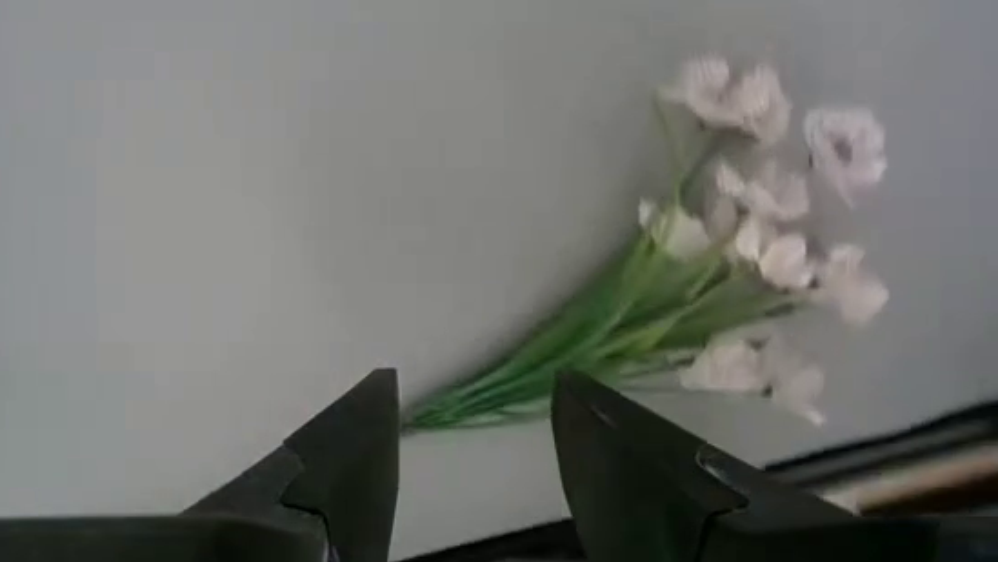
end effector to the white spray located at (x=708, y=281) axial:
119 mm
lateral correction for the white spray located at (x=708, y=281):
right: 100 mm
